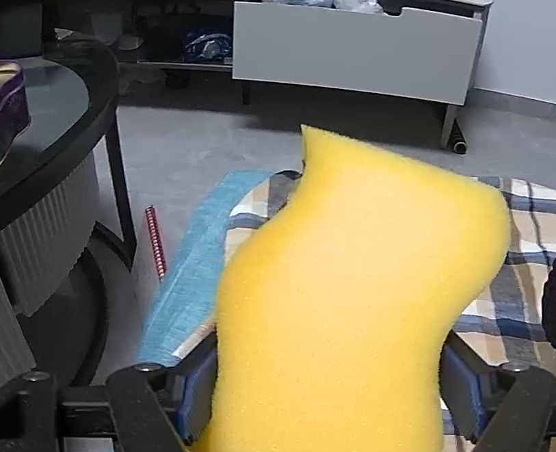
Is it the case that the spot at pixel <42, 180> lies farther from the camera than the spot at pixel <392, 11>? True or false? false
Point to a yellow sponge. <353, 327>
Where in the image do you see a plaid blanket, and how far from the camera (in cm)? <531, 211>, 45.4 centimetres
